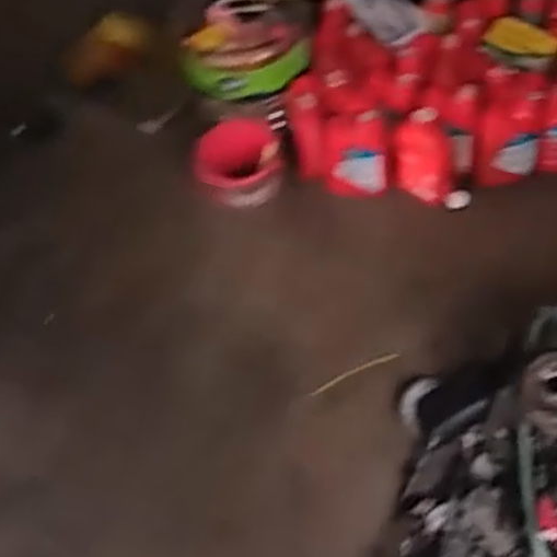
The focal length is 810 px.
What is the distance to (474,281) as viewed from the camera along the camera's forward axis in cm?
142.5

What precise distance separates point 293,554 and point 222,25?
0.986m

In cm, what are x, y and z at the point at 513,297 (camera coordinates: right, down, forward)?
(41.6, 3.4, 139.9)

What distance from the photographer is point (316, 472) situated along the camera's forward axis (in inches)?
54.23

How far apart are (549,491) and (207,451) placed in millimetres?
556

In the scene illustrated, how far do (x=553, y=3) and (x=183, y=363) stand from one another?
1.011m

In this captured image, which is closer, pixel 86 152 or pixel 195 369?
pixel 195 369

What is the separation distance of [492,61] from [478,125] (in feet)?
0.487

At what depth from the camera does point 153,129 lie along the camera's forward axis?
1681 mm

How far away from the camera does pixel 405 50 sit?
1509mm

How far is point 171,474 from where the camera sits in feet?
4.596

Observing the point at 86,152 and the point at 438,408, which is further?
the point at 86,152

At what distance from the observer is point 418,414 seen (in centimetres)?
139.8

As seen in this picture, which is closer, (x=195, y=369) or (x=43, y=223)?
(x=195, y=369)

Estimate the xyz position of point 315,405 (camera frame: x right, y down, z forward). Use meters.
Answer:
(0.069, 0.207, 1.409)

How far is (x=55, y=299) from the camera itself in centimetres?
159.3

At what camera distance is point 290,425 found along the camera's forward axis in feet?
4.597

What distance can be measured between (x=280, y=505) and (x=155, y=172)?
0.684 m

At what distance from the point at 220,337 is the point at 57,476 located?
32.9cm

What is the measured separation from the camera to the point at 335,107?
1.523 meters

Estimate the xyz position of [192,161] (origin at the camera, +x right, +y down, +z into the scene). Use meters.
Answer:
(-0.166, -0.235, 1.629)
